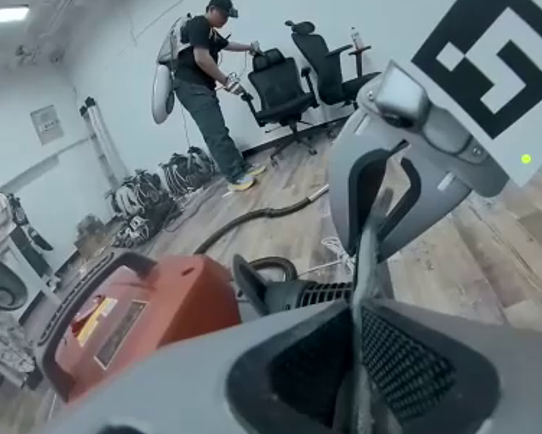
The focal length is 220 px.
Prompt: Guess how far the surface at <515, 268> is from the lens. [inches]
Response: approximately 12.4 inches

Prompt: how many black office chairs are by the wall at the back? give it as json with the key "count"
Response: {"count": 2}

Prompt: camera to the spot near <368, 264> distance pls
[inches]
Response: approximately 5.8 inches

Prompt: Nearer to camera: the surface at <518, 250>, or the surface at <417, 170>?
Response: the surface at <417, 170>

Prompt: Depth estimate for the surface at <425, 260>, please. [inches]
Response: approximately 20.1 inches

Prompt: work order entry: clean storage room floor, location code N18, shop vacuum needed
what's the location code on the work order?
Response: the location code is N18.

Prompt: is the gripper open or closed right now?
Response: it looks closed

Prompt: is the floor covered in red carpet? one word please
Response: no

